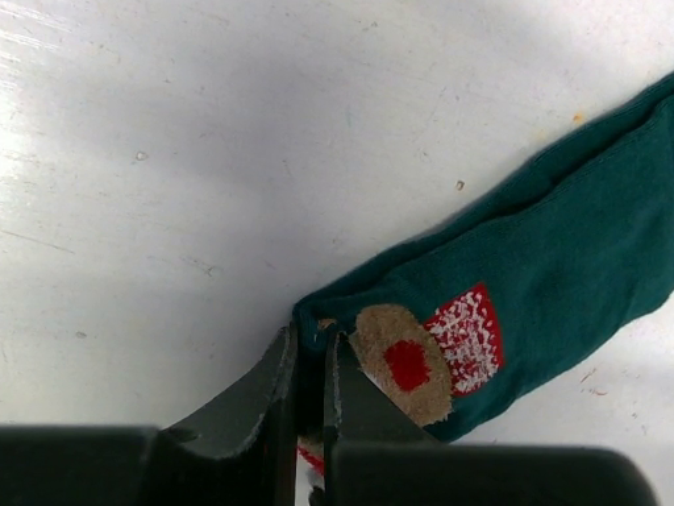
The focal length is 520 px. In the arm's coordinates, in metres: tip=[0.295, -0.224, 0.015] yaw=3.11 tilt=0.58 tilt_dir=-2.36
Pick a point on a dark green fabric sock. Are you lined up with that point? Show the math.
Dark green fabric sock: pixel (581, 244)
Going straight down, the gripper lands at: (307, 327)
Error right in the picture ≈ 0.094 m
Error up in the picture ≈ 0.017 m
Picture right, in the arm's axes = (cos(yaw), sin(yaw)) = (cos(3.11), sin(3.11)) = (-1.000, 0.032)
Picture up, in the arm's axes = (-sin(yaw), cos(yaw)) = (-0.032, -1.000)
Move = error right · picture right + error up · picture up = 0.094 · (-1.000, 0.032) + 0.017 · (-0.032, -1.000) = (-0.095, -0.014) m
New position = tip + move = (0.295, -0.224) + (-0.095, -0.014) = (0.200, -0.238) m
Distance to move = √((-0.095)² + (-0.014)²) = 0.096 m
Lined up (within 0.02 m)? 0.096 ≥ 0.02, so no
